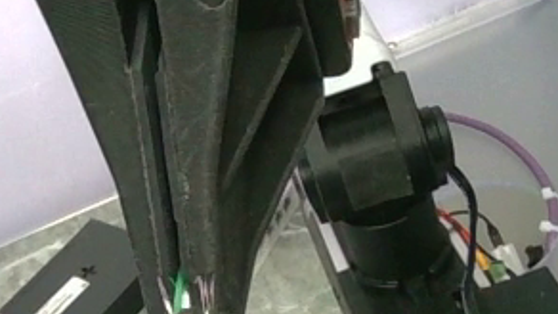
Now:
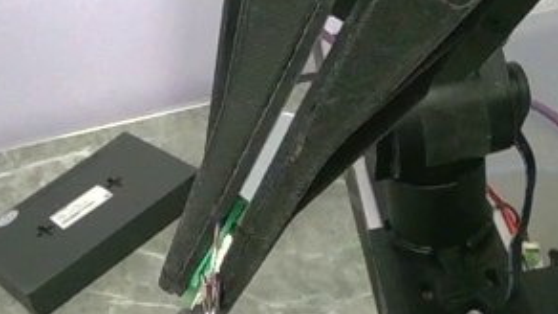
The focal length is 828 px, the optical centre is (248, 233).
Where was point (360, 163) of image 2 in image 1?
[310, 213]
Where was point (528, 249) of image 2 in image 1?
[489, 265]
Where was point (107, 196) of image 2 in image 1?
[85, 285]
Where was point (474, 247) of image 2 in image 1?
[438, 273]
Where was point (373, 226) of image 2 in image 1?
[341, 269]
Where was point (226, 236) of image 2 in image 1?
moved
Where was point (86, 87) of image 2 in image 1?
[49, 180]
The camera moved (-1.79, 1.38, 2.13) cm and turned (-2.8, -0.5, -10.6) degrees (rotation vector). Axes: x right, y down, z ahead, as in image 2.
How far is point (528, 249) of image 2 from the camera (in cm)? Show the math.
Same point in image 1: (489, 265)
Lens distortion: small
Without the rotation = (489, 265) rotated by (2.8, 0.5, 10.6) degrees = (490, 269)
Shift in x = 490 - 528 = -38 px
Pixels from centre = 490 - 248 = 242 px
Depth = (focal length * move right - pixels from centre * move ahead) / shift = (828 * (-1.79) - 242 * 2.13) / (-38) = (-1482.12 - 515.46) / (-38) = -1997.58 / (-38) = 52.6 cm
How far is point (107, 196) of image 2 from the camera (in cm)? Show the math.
Same point in image 1: (85, 285)
Lens distortion: small
Without the rotation = (85, 285) rotated by (2.8, 0.5, 10.6) degrees = (90, 215)
Shift in y = 215 - 196 = 19 px
Pixels from centre = 215 - 233 = -18 px
Depth = (focal length * move down - pixels from centre * move ahead) / shift = (828 * 1.38 - (-18) * 2.13) / 19 = (1142.64 - (-38.34)) / 19 = 1180.98 / 19 = 62.2 cm
